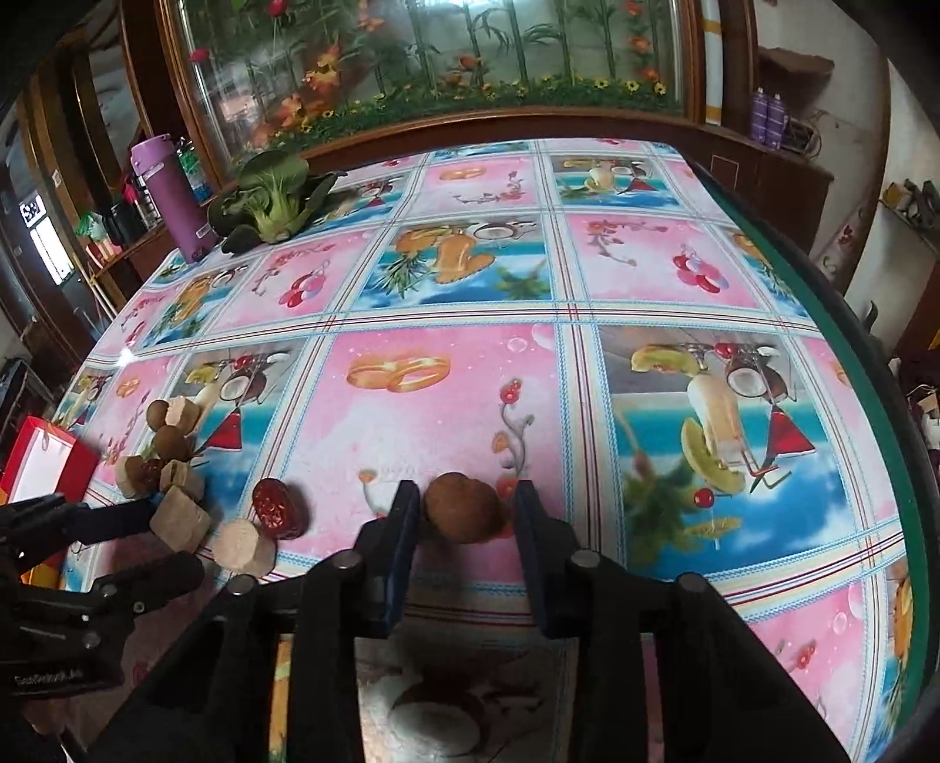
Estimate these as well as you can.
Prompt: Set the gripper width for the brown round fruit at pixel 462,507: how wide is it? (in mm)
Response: 24

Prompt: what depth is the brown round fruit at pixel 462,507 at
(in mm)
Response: 112

